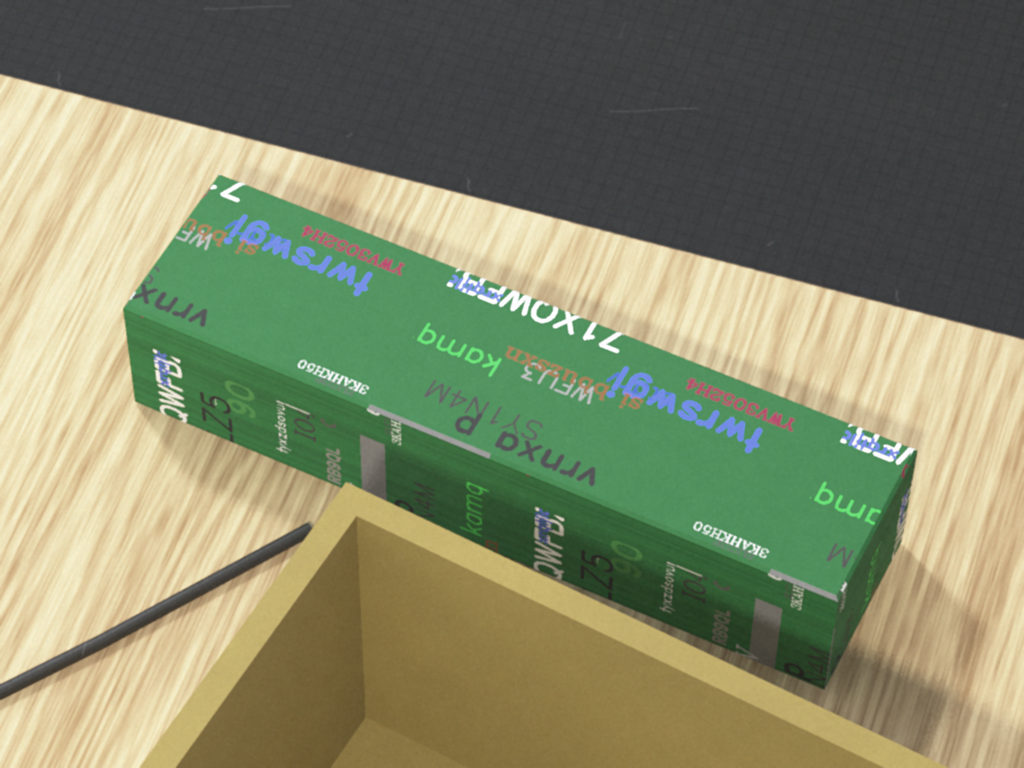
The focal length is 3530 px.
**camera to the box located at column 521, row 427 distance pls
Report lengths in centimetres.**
78.9 centimetres

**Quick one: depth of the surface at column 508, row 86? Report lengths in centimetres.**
195.2 centimetres

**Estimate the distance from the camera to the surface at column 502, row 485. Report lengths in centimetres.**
79.1 centimetres

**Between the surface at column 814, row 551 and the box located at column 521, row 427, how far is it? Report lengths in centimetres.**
7.2 centimetres

